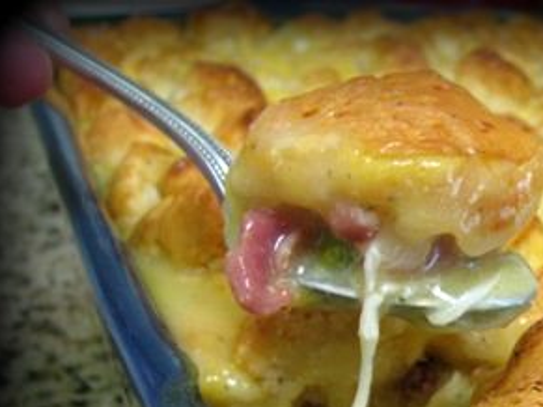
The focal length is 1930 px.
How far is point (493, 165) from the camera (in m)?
0.453
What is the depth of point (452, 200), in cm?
44.5
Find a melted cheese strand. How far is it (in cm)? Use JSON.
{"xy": [368, 366], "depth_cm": 44.3}
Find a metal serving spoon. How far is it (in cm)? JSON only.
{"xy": [320, 260], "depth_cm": 46.2}
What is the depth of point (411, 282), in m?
0.455
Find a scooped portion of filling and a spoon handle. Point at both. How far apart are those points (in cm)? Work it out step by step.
Scooped portion of filling: pixel (379, 198), depth ~ 44.4 cm
Spoon handle: pixel (140, 103), depth ~ 54.7 cm
Offset in the image plane ~ 8.0 cm
Depth offset = 54.7 - 44.4 = 10.3 cm
Total distance = sqrt(offset in the image plane**2 + depth offset**2) = sqrt(8.0**2 + 10.3**2) = 13.0 cm
